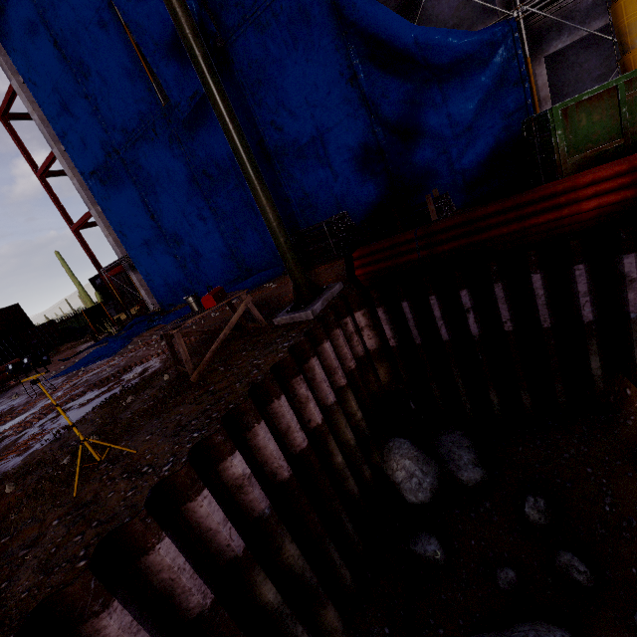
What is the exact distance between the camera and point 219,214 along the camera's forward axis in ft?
47.6

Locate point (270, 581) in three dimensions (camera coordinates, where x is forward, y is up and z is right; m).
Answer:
(3.70, -3.06, -0.56)

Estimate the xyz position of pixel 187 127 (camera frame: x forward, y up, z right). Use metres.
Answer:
(13.19, 7.89, -5.42)

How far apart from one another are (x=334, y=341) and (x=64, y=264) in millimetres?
24221

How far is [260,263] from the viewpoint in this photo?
1476 centimetres

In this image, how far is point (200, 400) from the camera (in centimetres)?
465

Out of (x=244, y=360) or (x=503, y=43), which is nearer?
(x=244, y=360)

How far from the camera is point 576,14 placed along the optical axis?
848 cm

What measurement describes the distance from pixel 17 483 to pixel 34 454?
0.97 meters

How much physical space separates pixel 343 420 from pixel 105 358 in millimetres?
10428

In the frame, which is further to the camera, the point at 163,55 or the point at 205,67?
the point at 163,55

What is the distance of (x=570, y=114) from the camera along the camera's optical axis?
5949mm

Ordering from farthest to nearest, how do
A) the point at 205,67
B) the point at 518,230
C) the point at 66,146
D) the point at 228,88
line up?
1. the point at 66,146
2. the point at 228,88
3. the point at 205,67
4. the point at 518,230

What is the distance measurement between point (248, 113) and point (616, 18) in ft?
33.5

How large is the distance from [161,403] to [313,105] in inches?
409

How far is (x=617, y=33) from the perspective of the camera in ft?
20.8

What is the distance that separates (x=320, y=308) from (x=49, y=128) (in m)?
24.8

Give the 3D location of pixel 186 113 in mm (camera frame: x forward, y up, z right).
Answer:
(12305, 7902, -5095)

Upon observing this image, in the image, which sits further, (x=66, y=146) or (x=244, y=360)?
(x=66, y=146)

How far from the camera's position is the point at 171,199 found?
15.4 m

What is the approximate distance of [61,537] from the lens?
297 cm

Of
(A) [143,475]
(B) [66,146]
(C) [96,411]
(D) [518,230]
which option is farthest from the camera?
(B) [66,146]

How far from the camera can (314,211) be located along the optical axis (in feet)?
40.6
